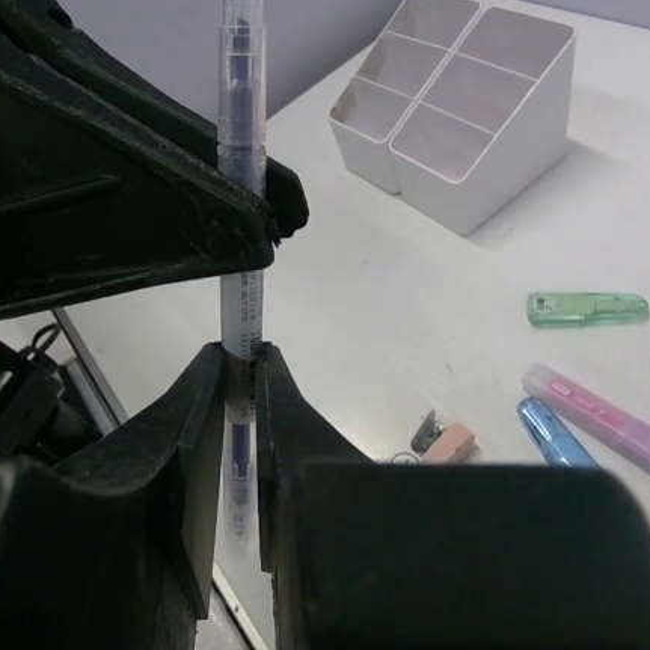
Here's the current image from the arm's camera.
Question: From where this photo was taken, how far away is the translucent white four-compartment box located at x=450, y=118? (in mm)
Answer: 538 mm

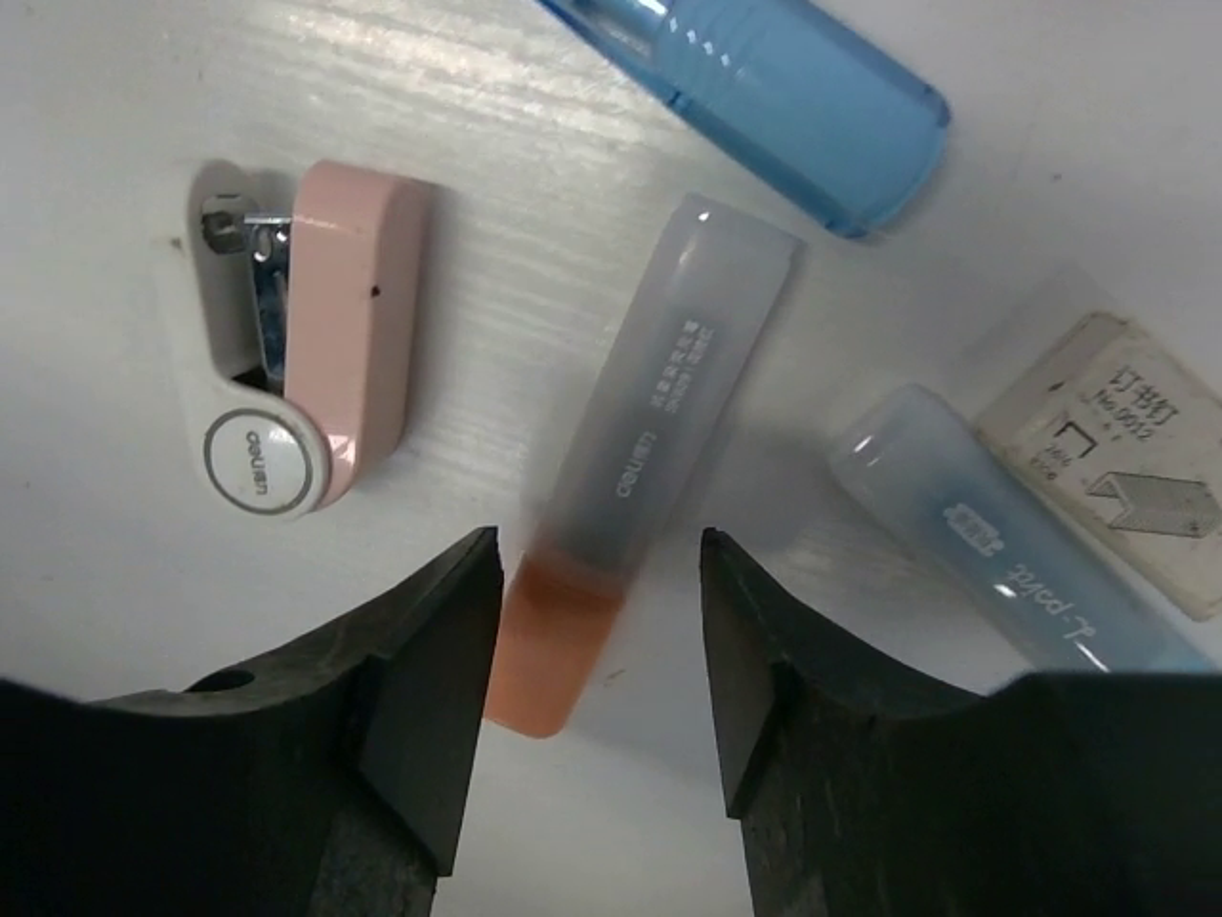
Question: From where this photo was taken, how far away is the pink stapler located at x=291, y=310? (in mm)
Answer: 130 mm

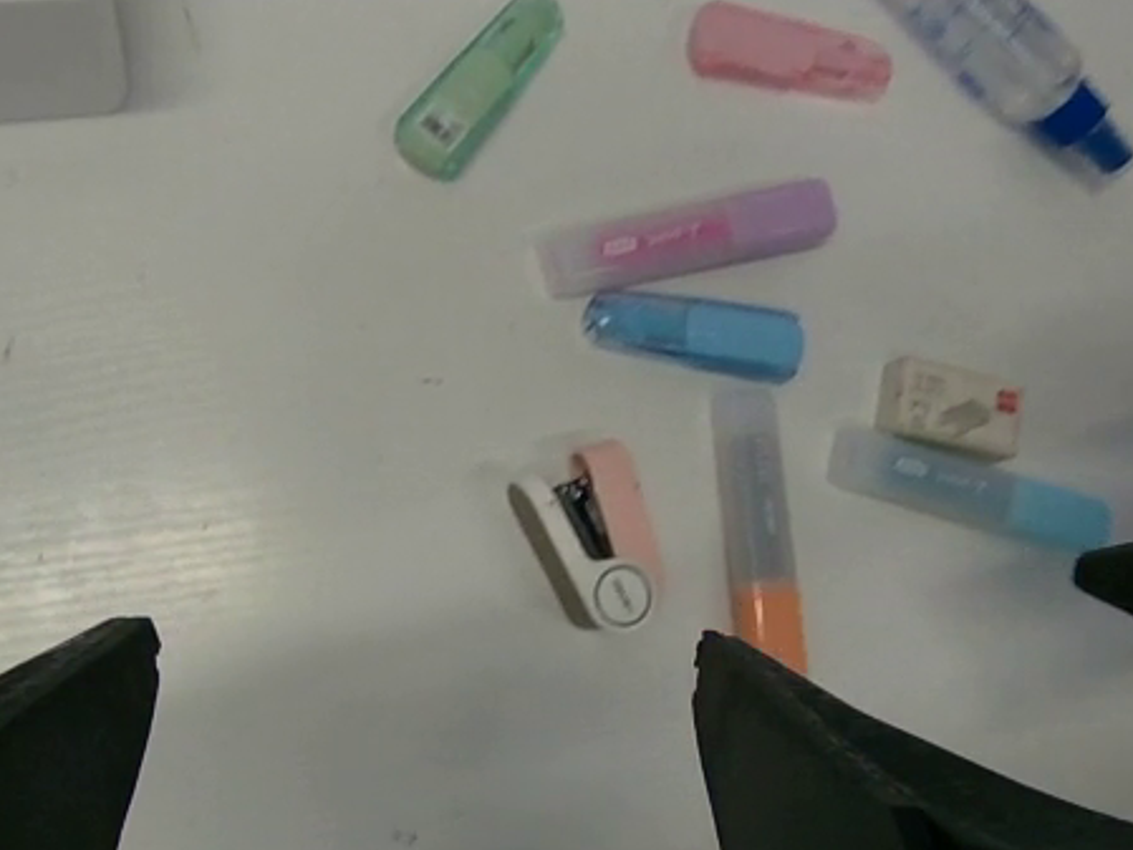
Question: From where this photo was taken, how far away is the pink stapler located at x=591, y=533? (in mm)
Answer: 344 mm

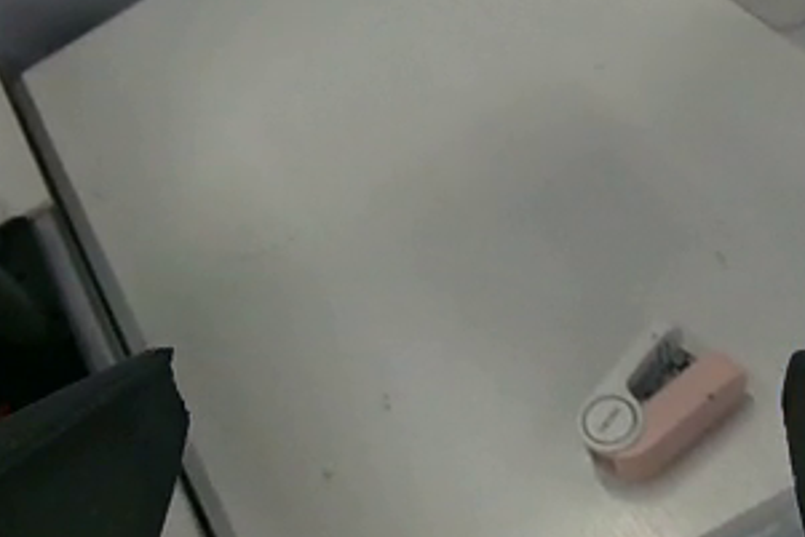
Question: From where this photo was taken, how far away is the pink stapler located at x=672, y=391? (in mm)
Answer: 404 mm

